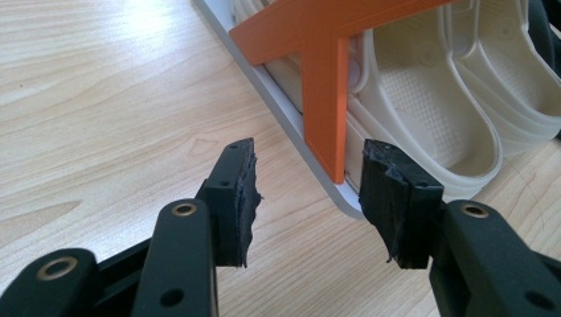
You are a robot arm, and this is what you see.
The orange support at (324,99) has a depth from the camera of 16.4 centimetres.
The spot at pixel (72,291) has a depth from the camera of 5.0 centimetres.
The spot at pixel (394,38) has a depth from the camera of 21.0 centimetres.
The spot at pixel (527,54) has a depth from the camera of 23.4 centimetres.
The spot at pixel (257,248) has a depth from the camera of 16.5 centimetres.
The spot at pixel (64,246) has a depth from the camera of 14.0 centimetres.
